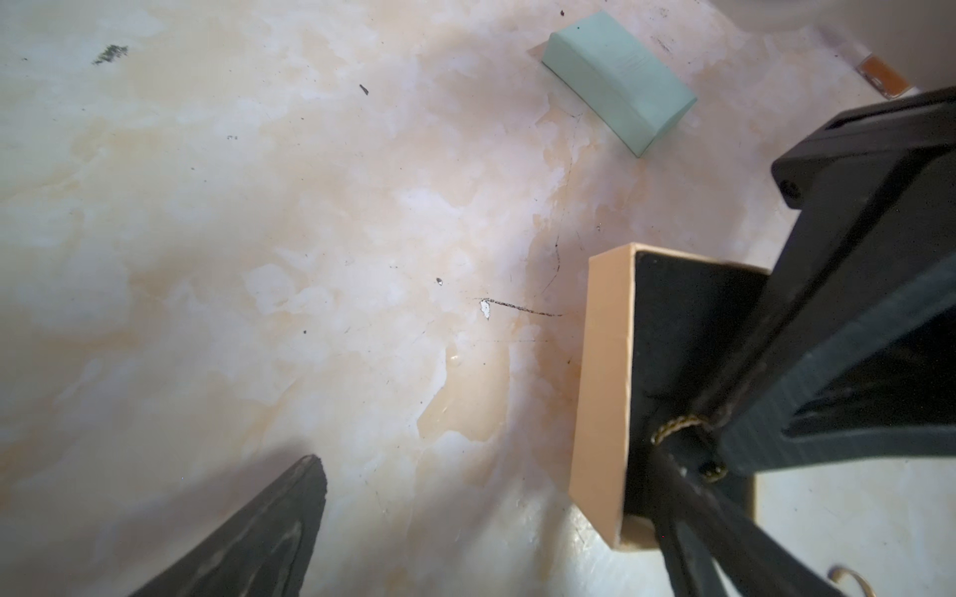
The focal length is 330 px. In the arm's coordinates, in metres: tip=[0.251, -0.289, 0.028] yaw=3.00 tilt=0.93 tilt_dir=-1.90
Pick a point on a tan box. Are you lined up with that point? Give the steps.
Tan box: pixel (602, 388)
Going straight down, the gripper lands at: (468, 470)
Gap right in the picture ≈ 0.034 m
Gap up in the picture ≈ 0.021 m
Picture right, in the arm's axes = (cos(yaw), sin(yaw)) = (cos(3.00), sin(3.00)) = (-0.990, 0.141)
Picture up, in the arm's axes = (-sin(yaw), cos(yaw)) = (-0.141, -0.990)
Move = gap right · picture right + gap up · picture up = 0.034 · (-0.990, 0.141) + 0.021 · (-0.141, -0.990) = (-0.037, -0.016) m
New position = tip + move = (0.251, -0.289) + (-0.037, -0.016) = (0.214, -0.305) m
Length of the move = √((-0.037)² + (-0.016)²) = 0.040 m
Lined up (within 0.02 m)? 0.040 ≥ 0.02, so no
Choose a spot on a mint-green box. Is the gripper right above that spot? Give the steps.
Mint-green box: pixel (617, 77)
Going straight down, the gripper lands at: (468, 470)
Gap right in the picture ≈ 0.076 m
Gap up in the picture ≈ 0.178 m
Picture right, in the arm's axes = (cos(yaw), sin(yaw)) = (cos(3.00), sin(3.00)) = (-0.990, 0.141)
Picture up, in the arm's axes = (-sin(yaw), cos(yaw)) = (-0.141, -0.990)
Move = gap right · picture right + gap up · picture up = 0.076 · (-0.990, 0.141) + 0.178 · (-0.141, -0.990) = (-0.100, -0.166) m
New position = tip + move = (0.251, -0.289) + (-0.100, -0.166) = (0.151, -0.455) m
Length of the move = √((-0.100)² + (-0.166)²) = 0.194 m
Lined up (within 0.02 m)? 0.194 ≥ 0.02, so no
